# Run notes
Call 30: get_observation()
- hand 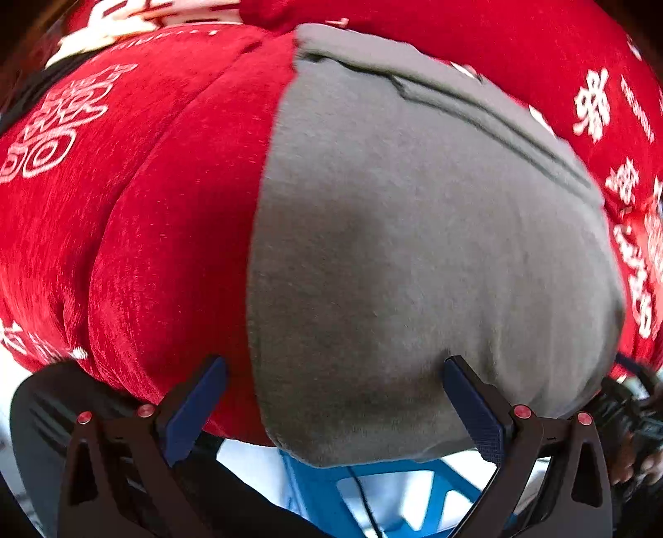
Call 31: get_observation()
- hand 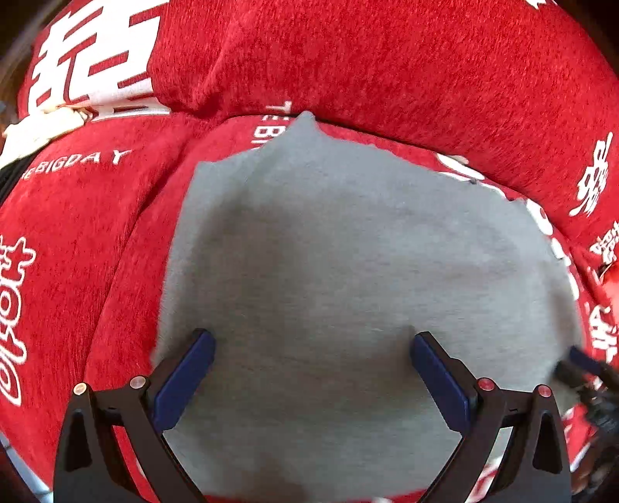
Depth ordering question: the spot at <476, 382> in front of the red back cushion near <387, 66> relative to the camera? yep
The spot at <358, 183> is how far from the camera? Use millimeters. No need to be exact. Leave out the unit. 181
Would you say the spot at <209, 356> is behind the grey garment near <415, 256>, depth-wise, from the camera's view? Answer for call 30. nope
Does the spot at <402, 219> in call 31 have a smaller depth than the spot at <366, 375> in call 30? nope
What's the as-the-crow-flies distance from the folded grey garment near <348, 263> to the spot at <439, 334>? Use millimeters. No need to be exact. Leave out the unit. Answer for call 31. 70
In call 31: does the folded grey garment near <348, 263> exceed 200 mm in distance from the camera nope
